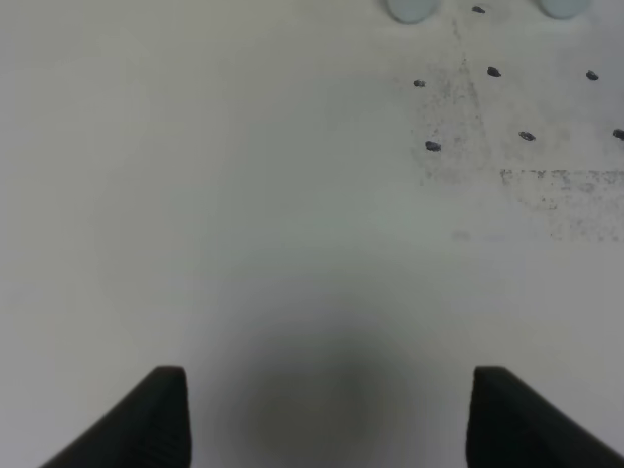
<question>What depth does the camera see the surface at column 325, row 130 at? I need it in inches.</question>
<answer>17.6 in.</answer>
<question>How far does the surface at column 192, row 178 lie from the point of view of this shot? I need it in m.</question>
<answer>0.419 m.</answer>
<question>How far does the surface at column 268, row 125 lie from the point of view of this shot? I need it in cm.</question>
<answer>44.7 cm.</answer>
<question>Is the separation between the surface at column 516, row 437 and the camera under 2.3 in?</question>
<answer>No.</answer>
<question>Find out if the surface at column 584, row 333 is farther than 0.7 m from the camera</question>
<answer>No.</answer>
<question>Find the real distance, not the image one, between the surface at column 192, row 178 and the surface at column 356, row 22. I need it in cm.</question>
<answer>20.1 cm.</answer>
